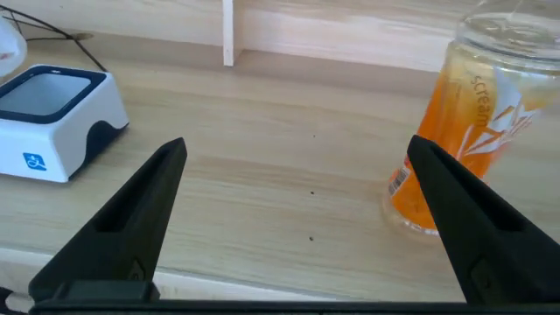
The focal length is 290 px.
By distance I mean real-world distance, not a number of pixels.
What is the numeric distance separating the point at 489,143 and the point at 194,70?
0.457 meters

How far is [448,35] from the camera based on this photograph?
534 mm

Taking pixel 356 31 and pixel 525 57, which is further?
pixel 356 31

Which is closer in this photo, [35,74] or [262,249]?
[262,249]

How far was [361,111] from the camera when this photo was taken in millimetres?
436

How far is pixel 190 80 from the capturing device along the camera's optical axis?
47.9 cm

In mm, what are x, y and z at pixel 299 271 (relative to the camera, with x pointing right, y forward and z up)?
(17, 224, -90)

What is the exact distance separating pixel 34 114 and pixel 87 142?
4.9 centimetres

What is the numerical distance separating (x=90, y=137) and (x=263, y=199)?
0.611ft

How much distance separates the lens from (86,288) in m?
0.060

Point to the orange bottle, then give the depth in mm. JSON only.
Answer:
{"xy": [463, 131], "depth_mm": 190}

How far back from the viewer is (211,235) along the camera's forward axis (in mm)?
244

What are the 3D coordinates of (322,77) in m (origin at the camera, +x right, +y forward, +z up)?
(0.082, 0.523, 0.144)

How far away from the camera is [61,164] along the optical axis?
258 millimetres

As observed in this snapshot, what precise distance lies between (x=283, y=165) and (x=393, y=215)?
4.87 inches

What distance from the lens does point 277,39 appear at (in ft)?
1.930

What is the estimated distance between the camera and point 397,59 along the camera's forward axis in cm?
58.1

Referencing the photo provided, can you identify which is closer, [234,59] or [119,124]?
[119,124]
